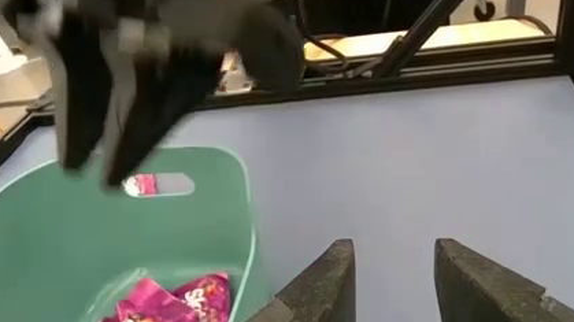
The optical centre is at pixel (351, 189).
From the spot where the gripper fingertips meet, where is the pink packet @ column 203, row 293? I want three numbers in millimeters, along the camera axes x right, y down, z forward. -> (-127, 63, 241)
